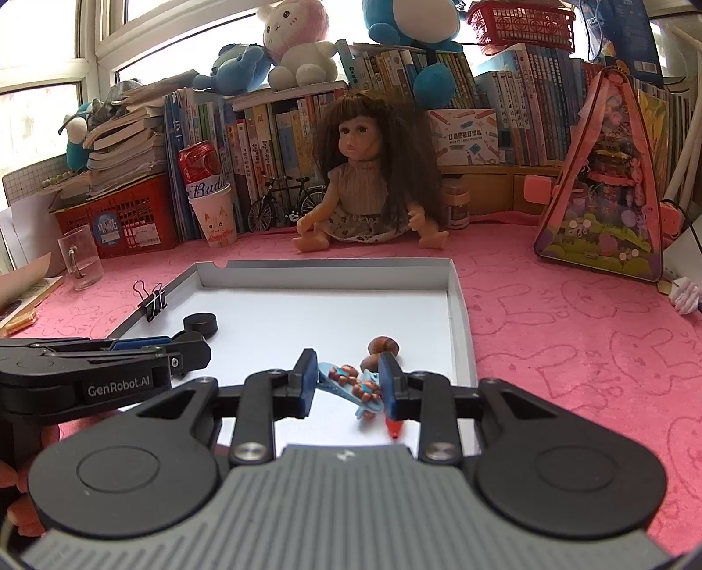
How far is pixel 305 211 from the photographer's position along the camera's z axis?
0.562 meters

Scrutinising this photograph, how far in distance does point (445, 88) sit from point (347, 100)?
0.183 metres

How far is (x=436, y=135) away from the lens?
479 millimetres

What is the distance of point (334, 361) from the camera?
24.5 cm

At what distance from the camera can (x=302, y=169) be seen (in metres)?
0.563

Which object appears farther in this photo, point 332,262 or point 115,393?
point 332,262

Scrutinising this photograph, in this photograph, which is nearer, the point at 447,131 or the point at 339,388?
the point at 339,388

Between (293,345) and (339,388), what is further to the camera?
(293,345)

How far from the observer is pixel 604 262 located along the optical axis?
30.5 cm

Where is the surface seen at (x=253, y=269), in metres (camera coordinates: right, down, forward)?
(-0.105, -0.011, 0.361)

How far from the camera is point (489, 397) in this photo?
0.251 ft

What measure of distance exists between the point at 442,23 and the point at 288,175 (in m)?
0.419

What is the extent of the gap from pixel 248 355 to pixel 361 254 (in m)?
0.219

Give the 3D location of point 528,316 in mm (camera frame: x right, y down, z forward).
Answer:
(167, 34, 266)

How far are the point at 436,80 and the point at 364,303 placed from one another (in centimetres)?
38.7

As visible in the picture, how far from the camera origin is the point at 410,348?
0.248m

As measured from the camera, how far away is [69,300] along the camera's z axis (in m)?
0.414

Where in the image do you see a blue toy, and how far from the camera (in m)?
(351, 386), 0.140 m
